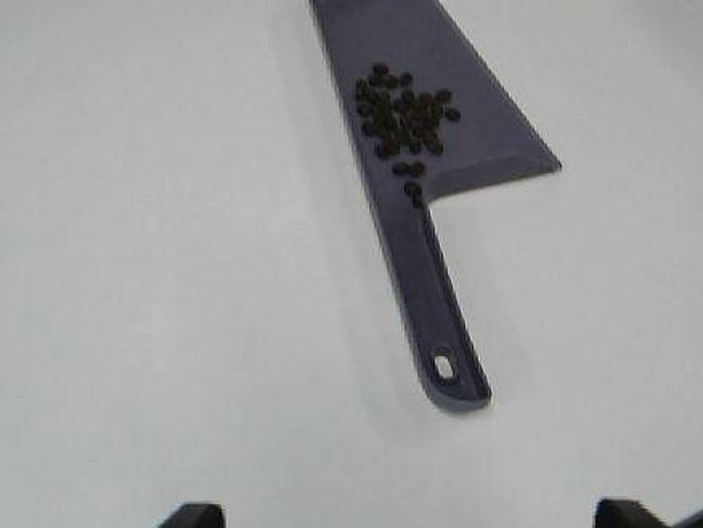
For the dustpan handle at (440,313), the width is 3 centimeters.
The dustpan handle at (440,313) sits 42 centimeters from the camera.
